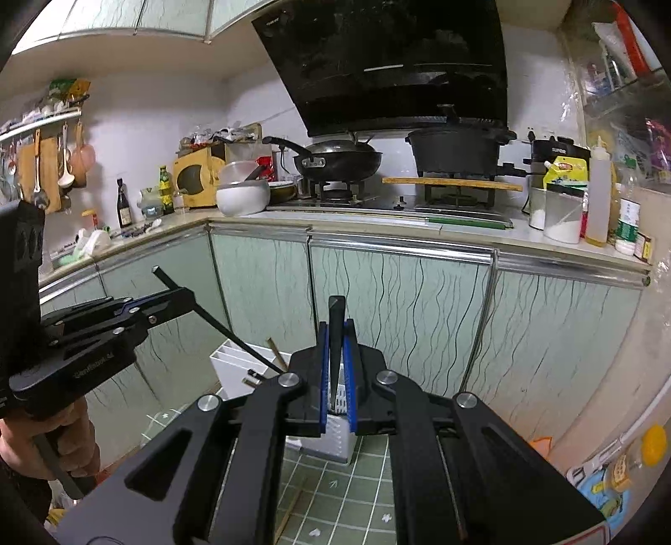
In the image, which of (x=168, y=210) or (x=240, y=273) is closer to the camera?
(x=240, y=273)

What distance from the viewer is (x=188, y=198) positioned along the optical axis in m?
1.105

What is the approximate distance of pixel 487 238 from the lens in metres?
0.441

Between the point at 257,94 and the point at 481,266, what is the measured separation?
58.13 inches

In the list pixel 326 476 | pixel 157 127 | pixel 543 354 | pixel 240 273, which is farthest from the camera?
pixel 157 127

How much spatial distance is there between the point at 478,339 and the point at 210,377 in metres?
1.011

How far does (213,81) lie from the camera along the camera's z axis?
1.204 meters

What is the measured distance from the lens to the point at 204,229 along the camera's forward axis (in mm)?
857

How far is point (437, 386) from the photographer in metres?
0.611

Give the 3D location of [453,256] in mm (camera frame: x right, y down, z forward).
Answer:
(247, -24, 489)

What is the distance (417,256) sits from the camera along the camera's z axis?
0.531 m

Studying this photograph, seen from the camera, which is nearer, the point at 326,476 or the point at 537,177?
the point at 326,476

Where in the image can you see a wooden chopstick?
(292, 506)

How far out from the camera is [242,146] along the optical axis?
1050mm

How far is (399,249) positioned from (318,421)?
20.07 inches

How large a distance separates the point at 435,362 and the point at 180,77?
6.024ft

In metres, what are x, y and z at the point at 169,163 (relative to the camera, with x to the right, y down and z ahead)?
(-0.899, -0.573, 1.121)

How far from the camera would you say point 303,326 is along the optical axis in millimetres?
785
